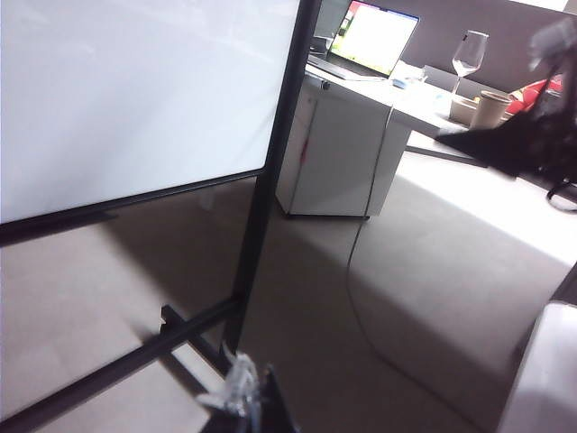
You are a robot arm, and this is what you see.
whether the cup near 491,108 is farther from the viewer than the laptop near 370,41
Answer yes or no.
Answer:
No
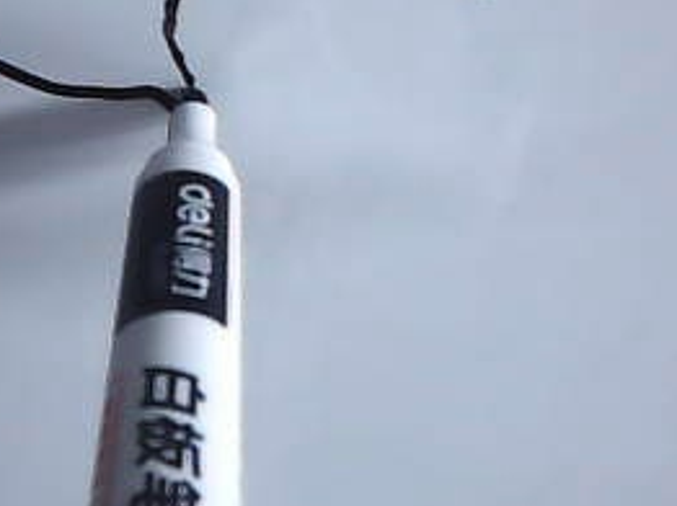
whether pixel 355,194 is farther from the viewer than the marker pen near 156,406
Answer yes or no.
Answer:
Yes
